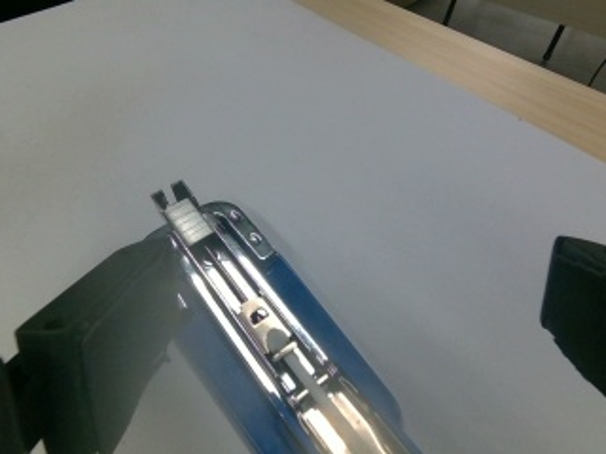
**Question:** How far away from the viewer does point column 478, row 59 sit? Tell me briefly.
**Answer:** Maybe 0.336 meters.

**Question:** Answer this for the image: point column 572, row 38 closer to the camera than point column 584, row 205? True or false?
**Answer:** False

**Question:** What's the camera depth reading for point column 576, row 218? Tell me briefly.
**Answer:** About 0.201 meters from the camera.

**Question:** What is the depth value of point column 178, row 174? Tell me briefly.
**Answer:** The camera is 0.241 meters from point column 178, row 174.

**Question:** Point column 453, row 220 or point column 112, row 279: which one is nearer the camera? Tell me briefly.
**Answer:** That would be point column 112, row 279.

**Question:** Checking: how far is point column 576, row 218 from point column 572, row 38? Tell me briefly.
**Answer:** I get 1.380 meters.

